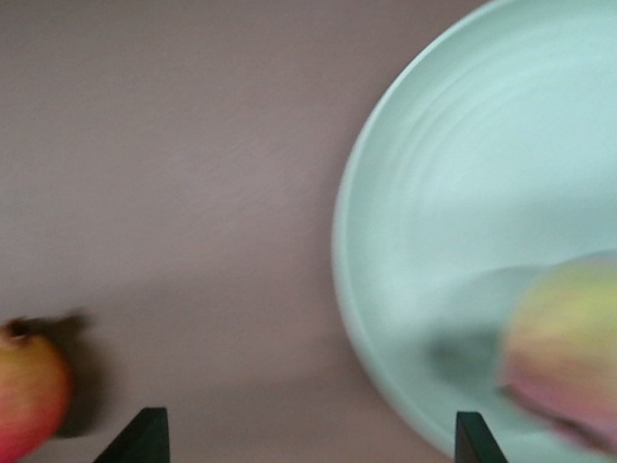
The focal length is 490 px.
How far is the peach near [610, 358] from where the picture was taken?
Roughly 174 mm from the viewpoint.

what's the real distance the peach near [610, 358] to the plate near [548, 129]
108 mm

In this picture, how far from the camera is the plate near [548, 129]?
I'd say 223 mm.

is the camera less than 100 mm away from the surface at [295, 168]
no

